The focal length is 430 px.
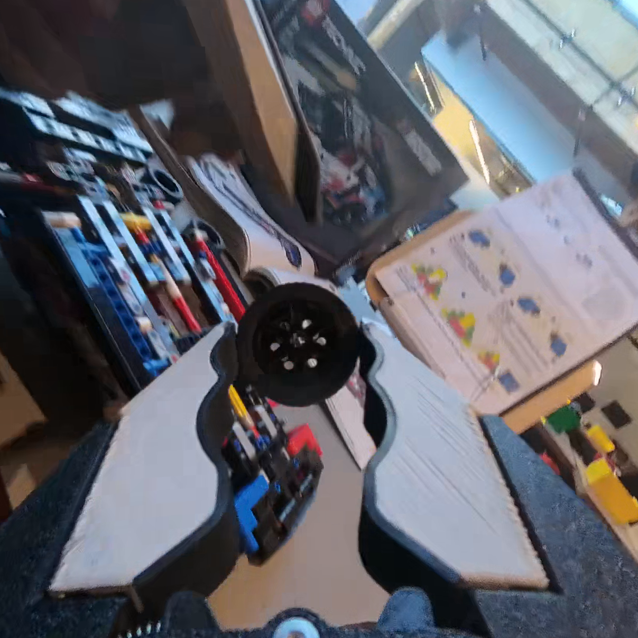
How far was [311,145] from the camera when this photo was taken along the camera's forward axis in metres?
0.182

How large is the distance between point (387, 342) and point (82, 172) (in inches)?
8.15

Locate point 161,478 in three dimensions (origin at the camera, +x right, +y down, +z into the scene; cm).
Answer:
(-2.9, 3.0, 7.4)

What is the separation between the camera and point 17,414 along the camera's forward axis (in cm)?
19.7

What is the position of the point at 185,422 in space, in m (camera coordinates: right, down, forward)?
(-0.029, 0.022, 0.089)

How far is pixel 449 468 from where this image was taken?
8.0 centimetres

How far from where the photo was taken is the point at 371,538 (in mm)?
69

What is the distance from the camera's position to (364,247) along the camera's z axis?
0.643 m

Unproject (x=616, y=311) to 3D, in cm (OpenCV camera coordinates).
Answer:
(47.4, -0.8, 71.2)

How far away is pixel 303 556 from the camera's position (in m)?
0.284

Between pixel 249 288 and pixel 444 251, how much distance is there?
14.24 inches

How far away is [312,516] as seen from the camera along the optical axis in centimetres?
32.0

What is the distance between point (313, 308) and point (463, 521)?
86 millimetres

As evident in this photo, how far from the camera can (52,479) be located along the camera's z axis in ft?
0.240

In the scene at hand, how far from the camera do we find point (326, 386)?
144 mm
